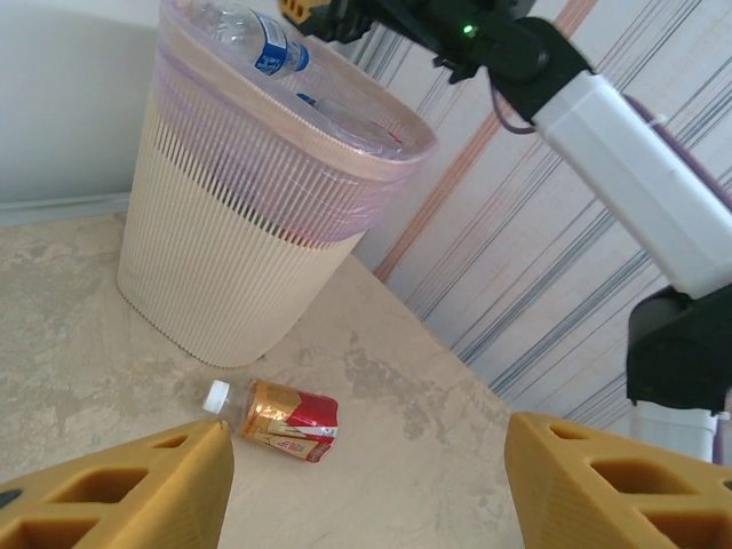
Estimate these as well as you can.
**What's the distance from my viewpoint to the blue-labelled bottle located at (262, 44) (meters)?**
0.437m.

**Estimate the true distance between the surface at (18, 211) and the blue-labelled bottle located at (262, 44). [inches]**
14.2in.

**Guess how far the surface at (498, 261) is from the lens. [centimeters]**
74.5cm.

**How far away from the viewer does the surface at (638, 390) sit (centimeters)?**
34.4cm.

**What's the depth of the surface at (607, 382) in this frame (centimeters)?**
69.4cm.

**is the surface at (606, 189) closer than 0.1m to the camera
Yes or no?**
No.

